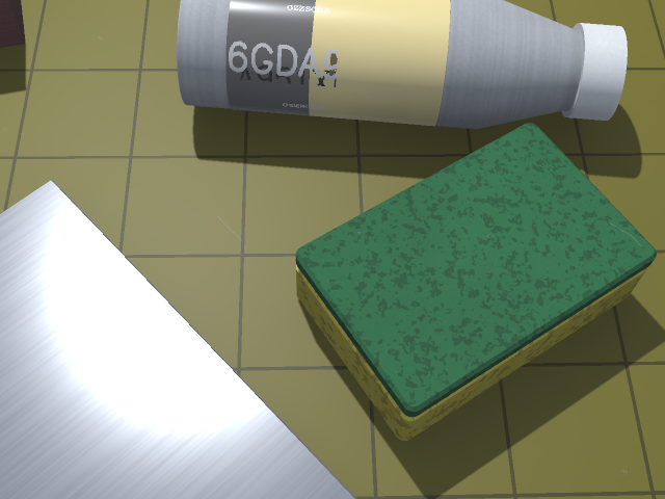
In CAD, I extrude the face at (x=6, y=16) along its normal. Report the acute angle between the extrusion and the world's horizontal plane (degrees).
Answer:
0
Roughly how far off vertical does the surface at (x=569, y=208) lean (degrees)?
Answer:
90
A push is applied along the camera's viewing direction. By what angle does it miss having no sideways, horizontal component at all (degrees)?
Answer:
30
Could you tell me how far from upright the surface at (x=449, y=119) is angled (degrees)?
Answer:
13
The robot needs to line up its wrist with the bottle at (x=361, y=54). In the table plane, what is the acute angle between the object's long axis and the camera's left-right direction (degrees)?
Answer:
5
